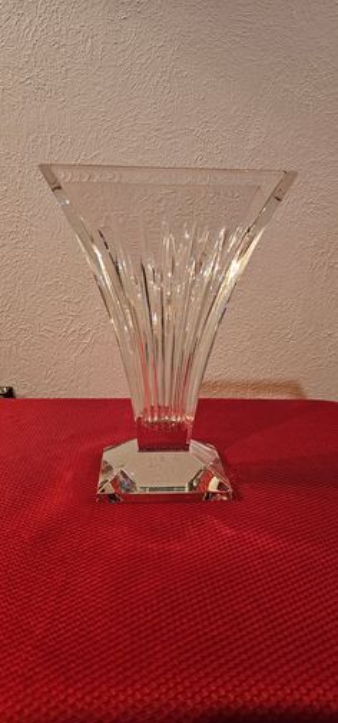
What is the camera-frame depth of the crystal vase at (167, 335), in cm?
50.6
